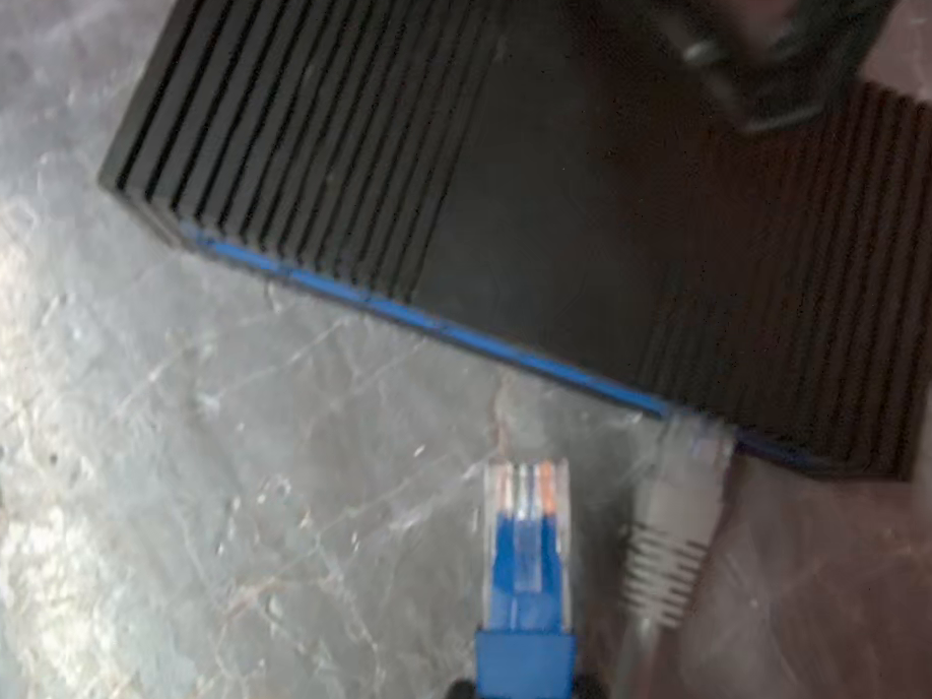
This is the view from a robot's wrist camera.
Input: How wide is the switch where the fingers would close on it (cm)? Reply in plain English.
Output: That'd be about 5.8 cm.
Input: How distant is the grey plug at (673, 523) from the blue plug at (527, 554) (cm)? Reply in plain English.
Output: Looks like 3.7 cm.
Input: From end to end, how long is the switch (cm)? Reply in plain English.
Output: Approximately 14.0 cm.
